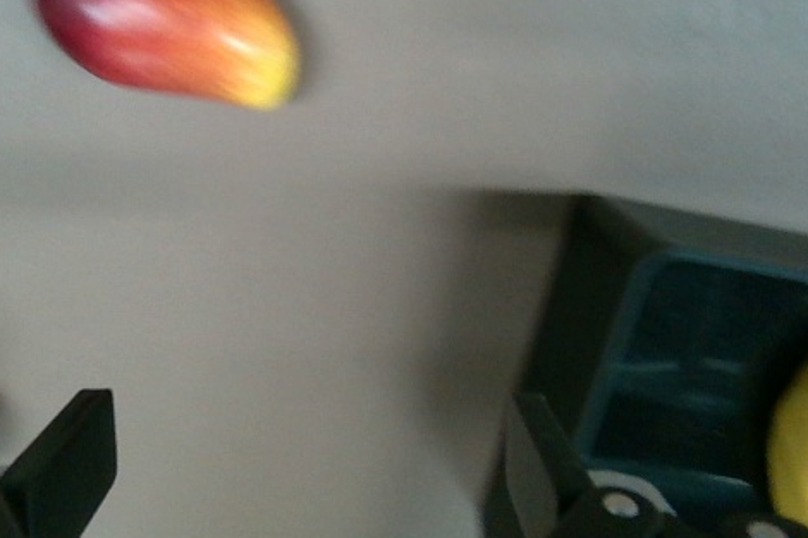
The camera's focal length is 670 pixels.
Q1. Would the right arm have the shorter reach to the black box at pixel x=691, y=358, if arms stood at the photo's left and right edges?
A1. yes

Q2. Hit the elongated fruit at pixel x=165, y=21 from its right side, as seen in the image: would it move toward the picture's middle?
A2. no

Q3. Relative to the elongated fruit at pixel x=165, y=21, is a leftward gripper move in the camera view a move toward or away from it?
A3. toward

